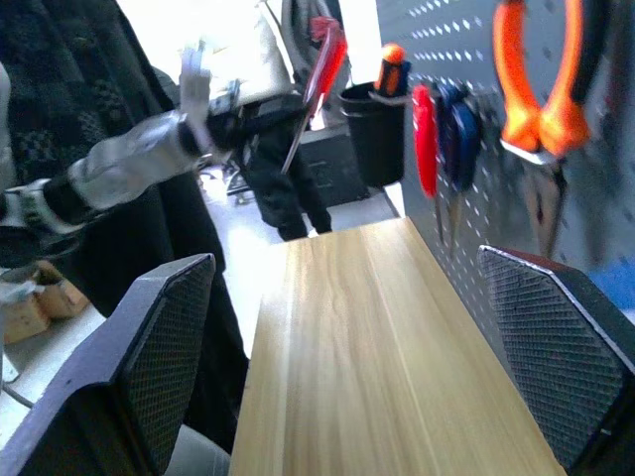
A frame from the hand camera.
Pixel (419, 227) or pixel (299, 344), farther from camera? pixel (419, 227)
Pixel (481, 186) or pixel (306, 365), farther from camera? pixel (306, 365)
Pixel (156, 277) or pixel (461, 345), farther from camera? pixel (461, 345)
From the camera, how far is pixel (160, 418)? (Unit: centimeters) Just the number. 6.9
